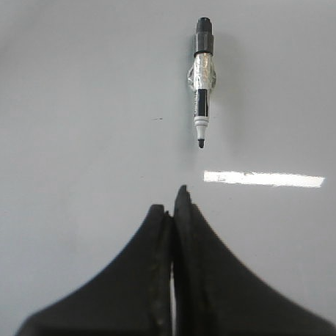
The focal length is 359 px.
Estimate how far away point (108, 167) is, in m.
0.367
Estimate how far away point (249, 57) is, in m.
0.386
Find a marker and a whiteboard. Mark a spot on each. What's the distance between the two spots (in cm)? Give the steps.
Marker: pixel (202, 83), depth ~ 35.8 cm
Whiteboard: pixel (49, 135), depth ~ 37.2 cm
Offset in the image plane ~ 16.5 cm
Depth offset = 37.2 - 35.8 = 1.4 cm
Straight-line distance = sqrt(offset in the image plane**2 + depth offset**2) = sqrt(16.5**2 + 1.4**2) = 16.6 cm
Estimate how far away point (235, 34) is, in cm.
39.0
